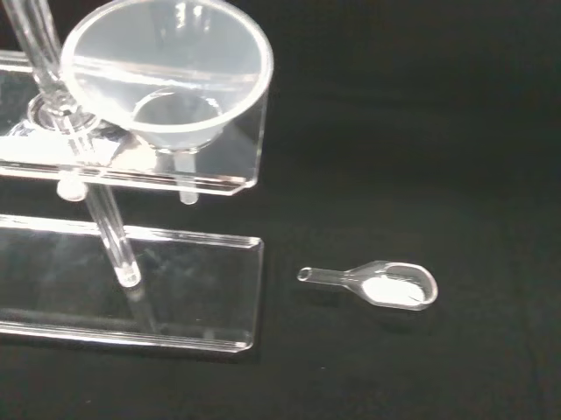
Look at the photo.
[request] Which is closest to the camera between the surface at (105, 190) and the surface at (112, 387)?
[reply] The surface at (105, 190), I think.
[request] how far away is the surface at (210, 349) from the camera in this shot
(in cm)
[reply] Somewhere near 38.9 centimeters.
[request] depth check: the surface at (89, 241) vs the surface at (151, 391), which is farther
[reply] That would be the surface at (89, 241).
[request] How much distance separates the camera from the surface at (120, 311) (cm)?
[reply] I'd estimate 40.0 centimeters.
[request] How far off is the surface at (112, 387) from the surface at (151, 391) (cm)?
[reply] It's about 2.7 centimeters.
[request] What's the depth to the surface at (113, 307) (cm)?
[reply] About 40.2 centimeters.
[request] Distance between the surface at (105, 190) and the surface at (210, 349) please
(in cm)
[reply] My estimate is 14.3 centimeters.
